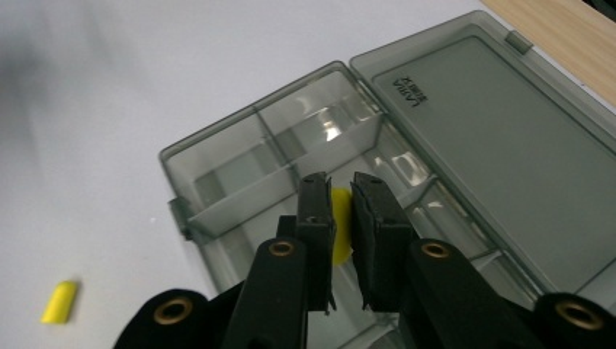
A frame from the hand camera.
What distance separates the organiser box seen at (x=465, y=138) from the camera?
215 millimeters
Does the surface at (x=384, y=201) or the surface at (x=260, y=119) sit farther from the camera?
The surface at (x=260, y=119)
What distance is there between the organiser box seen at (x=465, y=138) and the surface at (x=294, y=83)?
122 millimeters
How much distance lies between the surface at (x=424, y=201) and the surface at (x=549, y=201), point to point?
76 millimeters
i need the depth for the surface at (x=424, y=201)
203 millimeters
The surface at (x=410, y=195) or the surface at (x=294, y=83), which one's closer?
The surface at (x=410, y=195)
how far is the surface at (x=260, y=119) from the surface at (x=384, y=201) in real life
131 millimeters
